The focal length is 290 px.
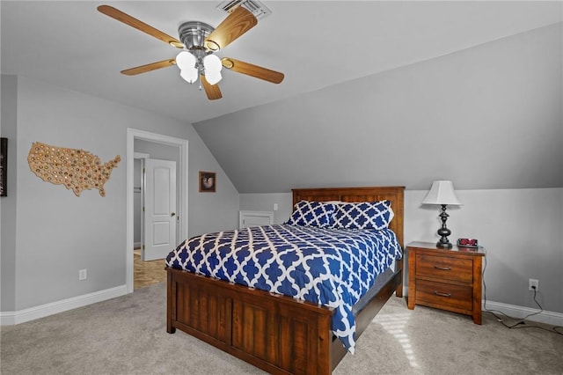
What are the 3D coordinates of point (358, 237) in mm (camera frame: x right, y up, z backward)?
(713, -460, -2654)

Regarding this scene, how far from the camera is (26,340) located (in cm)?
241

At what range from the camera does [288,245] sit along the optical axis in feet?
7.18

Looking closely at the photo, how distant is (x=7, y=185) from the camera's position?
277 centimetres

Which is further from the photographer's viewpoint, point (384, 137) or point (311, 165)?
point (311, 165)

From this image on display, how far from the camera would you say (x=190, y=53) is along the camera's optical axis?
6.31ft

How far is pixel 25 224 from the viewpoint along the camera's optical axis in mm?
2818

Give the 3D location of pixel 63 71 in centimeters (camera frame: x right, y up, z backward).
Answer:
(-207, 110, -273)

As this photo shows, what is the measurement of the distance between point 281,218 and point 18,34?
374 cm

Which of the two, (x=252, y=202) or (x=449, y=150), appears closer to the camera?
(x=449, y=150)

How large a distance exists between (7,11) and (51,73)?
1007 millimetres

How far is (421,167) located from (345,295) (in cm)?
219

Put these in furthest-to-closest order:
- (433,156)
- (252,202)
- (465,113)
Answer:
1. (252,202)
2. (433,156)
3. (465,113)

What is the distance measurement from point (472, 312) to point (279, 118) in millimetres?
2931

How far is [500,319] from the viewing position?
9.27 ft

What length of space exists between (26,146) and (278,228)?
8.81 feet

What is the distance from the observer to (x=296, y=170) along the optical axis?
14.1 feet

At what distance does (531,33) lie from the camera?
2062 millimetres

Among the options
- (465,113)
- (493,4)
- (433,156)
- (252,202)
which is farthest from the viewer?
(252,202)

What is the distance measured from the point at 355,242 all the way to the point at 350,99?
1.57 m

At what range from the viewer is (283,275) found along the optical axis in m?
1.87

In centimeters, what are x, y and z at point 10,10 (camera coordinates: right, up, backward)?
(-174, 114, -184)

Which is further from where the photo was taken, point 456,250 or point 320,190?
point 320,190
